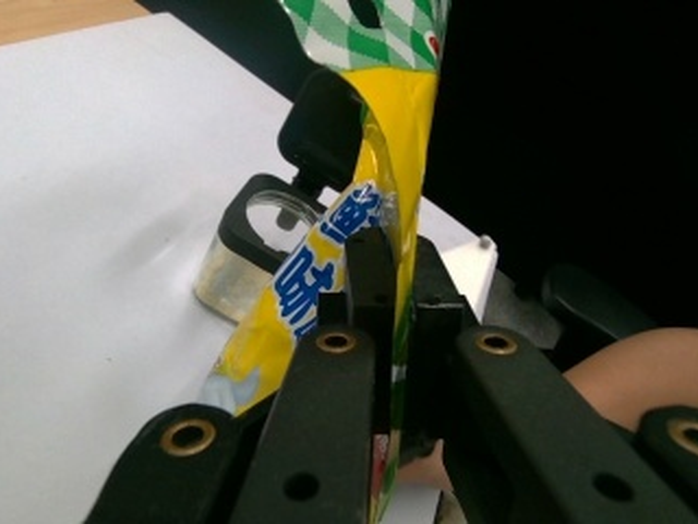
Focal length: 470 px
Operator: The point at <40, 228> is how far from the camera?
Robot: 31.5 cm.
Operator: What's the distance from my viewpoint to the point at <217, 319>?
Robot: 33.9 cm.
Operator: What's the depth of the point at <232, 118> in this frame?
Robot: 49.8 cm.
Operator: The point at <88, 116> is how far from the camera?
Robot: 40.1 cm.
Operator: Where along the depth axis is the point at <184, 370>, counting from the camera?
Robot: 30.4 cm.
